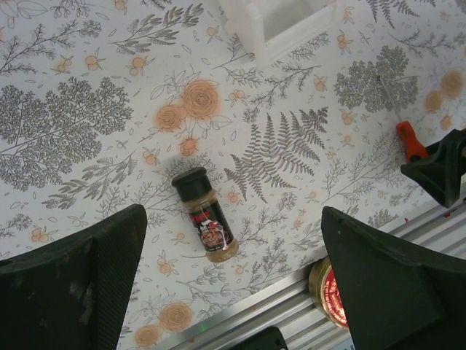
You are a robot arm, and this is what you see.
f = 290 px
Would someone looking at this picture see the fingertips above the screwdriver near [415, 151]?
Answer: No.
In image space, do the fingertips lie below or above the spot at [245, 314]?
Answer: In the picture, the fingertips are above the spot at [245, 314].
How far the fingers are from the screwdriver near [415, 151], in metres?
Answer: It's 0.346 metres.
